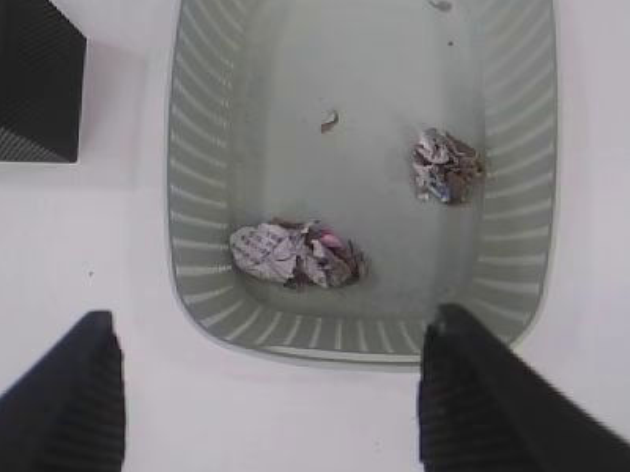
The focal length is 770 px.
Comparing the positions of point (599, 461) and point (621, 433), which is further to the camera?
point (621, 433)

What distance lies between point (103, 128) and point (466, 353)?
346 millimetres

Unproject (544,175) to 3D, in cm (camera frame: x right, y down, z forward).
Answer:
(9.3, -2.5, 32.1)

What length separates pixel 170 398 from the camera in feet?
1.30

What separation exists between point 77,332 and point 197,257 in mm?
235

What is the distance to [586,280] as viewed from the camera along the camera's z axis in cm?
39.3

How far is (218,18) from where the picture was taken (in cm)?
36.5

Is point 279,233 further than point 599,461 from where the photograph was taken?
Yes

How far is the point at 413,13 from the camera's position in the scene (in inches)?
16.08

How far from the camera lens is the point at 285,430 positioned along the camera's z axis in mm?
393

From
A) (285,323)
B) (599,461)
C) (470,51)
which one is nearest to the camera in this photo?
(599,461)

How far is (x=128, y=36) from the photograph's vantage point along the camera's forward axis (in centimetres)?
41.6

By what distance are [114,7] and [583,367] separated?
1.011 feet

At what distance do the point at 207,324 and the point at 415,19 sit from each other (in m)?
0.20

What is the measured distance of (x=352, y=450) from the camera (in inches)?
15.37

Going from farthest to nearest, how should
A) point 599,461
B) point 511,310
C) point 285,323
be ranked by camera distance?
point 285,323
point 511,310
point 599,461

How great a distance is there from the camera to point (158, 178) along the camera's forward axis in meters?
0.41

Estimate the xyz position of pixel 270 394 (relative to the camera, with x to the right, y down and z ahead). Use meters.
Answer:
(-0.023, 0.079, 0.394)

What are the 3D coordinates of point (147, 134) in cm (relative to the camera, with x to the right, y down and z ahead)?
(-9.1, -5.5, 41.1)

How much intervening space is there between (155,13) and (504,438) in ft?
1.24

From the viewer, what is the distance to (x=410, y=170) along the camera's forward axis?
1.309 feet

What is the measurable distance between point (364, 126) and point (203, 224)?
0.10 meters

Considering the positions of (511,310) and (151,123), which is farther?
(151,123)
